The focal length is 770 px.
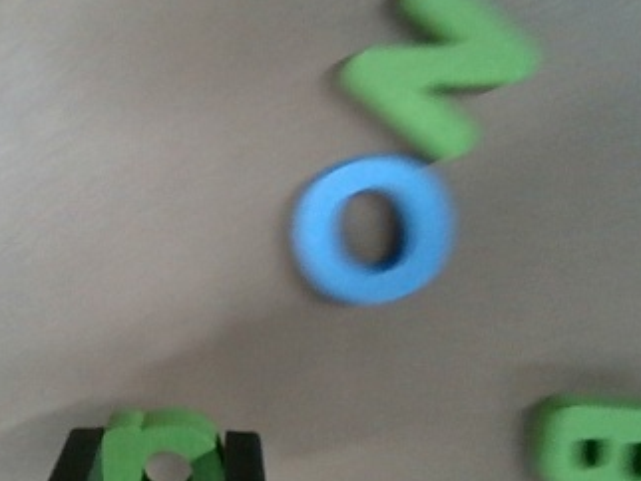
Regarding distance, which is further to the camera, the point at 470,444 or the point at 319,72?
the point at 470,444

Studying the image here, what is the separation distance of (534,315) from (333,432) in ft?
0.178

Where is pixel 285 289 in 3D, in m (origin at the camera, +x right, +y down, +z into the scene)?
(-0.008, 0.011, 0.179)

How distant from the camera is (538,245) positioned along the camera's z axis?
0.610 ft

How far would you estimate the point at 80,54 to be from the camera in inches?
6.36

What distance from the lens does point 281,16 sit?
0.549ft

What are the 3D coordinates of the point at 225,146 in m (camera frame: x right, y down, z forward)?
(-0.021, -0.021, 0.170)

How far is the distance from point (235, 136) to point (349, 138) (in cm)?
2.5

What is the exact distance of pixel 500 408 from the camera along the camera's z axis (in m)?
0.192

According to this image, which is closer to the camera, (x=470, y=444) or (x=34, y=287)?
(x=34, y=287)

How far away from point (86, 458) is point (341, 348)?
0.213 ft

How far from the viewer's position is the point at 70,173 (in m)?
0.166

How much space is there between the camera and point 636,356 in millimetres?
195

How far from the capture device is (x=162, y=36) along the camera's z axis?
164mm

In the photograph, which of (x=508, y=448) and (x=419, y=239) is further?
(x=508, y=448)

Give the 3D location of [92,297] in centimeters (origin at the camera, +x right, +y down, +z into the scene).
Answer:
(-5.2, 1.3, 17.2)

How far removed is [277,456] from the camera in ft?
0.609

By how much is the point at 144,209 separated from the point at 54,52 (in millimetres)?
40

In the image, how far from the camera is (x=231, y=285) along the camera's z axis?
17.6 cm

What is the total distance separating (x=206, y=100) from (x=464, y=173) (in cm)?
6.1

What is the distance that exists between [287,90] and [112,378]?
7.7cm
